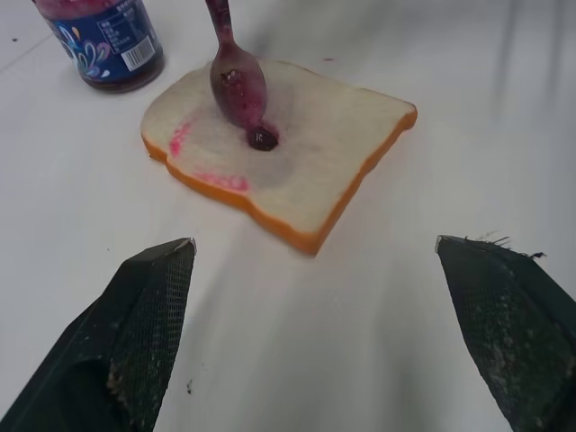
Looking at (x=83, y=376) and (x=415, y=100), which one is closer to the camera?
(x=83, y=376)

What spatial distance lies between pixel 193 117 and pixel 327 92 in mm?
77

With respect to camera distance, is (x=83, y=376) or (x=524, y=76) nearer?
(x=83, y=376)

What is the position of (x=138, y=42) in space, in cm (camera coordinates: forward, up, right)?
(21.8, 11.1, -9.2)

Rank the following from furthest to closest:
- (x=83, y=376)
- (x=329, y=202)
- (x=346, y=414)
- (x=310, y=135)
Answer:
(x=310, y=135), (x=329, y=202), (x=346, y=414), (x=83, y=376)

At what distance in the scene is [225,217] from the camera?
176mm

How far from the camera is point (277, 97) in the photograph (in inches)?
7.96

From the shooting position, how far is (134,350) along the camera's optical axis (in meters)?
0.07

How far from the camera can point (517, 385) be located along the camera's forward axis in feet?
0.22

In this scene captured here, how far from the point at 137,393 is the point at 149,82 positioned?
0.738 ft

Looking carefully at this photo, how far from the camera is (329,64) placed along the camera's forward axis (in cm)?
23.1

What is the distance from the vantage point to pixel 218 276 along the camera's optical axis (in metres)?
0.16

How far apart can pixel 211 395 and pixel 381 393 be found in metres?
0.06

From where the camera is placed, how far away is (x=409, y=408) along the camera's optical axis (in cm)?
12.3

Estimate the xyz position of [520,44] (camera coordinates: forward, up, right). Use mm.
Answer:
(223, 113, 150)

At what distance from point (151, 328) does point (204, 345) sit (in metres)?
0.08

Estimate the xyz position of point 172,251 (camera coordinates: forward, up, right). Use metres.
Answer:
(0.088, -0.008, -0.028)

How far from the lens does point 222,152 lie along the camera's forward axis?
0.601ft

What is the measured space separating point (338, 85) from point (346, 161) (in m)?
0.06

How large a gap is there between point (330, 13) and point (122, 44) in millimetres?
148

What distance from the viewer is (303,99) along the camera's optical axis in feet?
0.66

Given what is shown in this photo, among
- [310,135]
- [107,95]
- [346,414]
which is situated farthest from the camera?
[107,95]

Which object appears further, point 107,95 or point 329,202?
point 107,95
